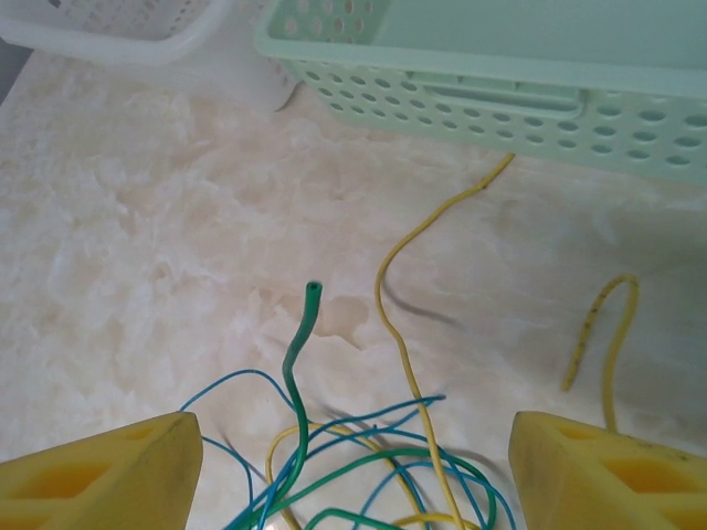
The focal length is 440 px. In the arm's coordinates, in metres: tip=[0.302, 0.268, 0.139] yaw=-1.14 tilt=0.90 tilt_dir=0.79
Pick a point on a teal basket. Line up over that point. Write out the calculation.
Teal basket: pixel (594, 83)
Where the gripper would land: (465, 434)
Gap right in the picture: about 0.070 m
Gap up in the picture: about 0.110 m
Picture right, in the arm's axes = (cos(yaw), sin(yaw)) = (cos(-1.14), sin(-1.14)) = (0.418, -0.909)
Picture up, in the arm's axes = (-sin(yaw), cos(yaw)) = (0.909, 0.418)
Move = gap right * picture right + gap up * picture up = 0.070 * (0.418, -0.909) + 0.110 * (0.909, 0.418) = (0.129, -0.018) m
Goal = tip + move = (0.302, 0.268) + (0.129, -0.018) = (0.431, 0.250) m
Distance to move = sqrt(0.129^2 + (-0.018)^2) = 0.130 m
Lined up before the move (within 0.02 m)? 0.130 >= 0.02, so no
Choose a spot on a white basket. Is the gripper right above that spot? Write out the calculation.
White basket: pixel (192, 46)
Where the gripper would land: (465, 434)
Gap right in the picture: about -0.093 m
Gap up in the picture: about 0.175 m
Picture right, in the arm's axes = (cos(yaw), sin(yaw)) = (cos(-1.14), sin(-1.14)) = (0.418, -0.909)
Picture up, in the arm's axes = (-sin(yaw), cos(yaw)) = (0.909, 0.418)
Move = gap right * picture right + gap up * picture up = -0.093 * (0.418, -0.909) + 0.175 * (0.909, 0.418) = (0.120, 0.158) m
Goal = tip + move = (0.302, 0.268) + (0.120, 0.158) = (0.422, 0.426) m
Distance to move = sqrt(0.120^2 + 0.158^2) = 0.198 m
Lined up (within 0.02 m)? 0.198 >= 0.02, so no
